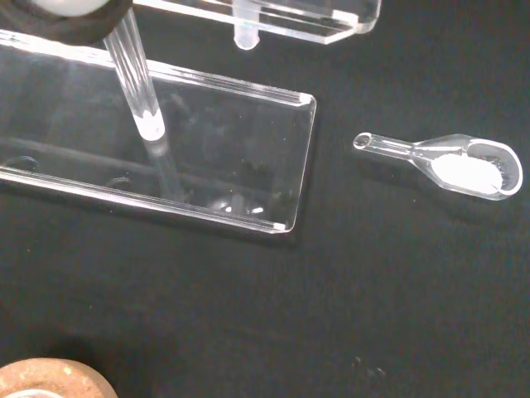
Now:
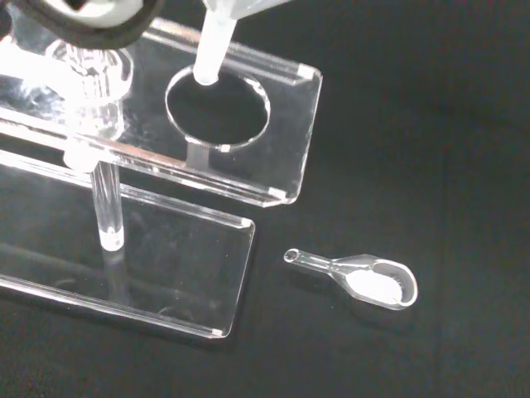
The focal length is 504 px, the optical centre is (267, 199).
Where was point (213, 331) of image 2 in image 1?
[274, 225]
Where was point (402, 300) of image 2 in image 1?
[504, 188]
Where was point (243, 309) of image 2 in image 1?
[306, 204]
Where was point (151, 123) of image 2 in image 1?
out of view
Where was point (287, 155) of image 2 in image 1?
out of view
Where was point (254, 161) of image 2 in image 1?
out of view
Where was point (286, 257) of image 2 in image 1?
[355, 143]
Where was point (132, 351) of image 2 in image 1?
[183, 252]
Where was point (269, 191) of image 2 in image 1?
[333, 16]
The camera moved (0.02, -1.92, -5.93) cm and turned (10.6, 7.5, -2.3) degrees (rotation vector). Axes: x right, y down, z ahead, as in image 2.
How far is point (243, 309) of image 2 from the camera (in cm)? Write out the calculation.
Match in image 1: (306, 204)
Lens distortion: small
Corrected for the turn = (306, 204) rotated by (-10.6, -7.5, 2.3) degrees = (238, 299)
Disparity in y = 299 - 309 = -10 px
Pixels from centre = 299 - 199 = 100 px
Depth = (focal length * move down - pixels from centre * move ahead) / disparity = (504 * (-1.92) - 100 * (-5.93)) / (-10) = (-967.68 - (-593)) / (-10) = -374.68 / (-10) = 37.5 cm
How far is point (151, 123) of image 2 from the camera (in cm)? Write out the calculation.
Match in image 1: out of view, so can't triangulate
Estimated depth: about 21.1 cm
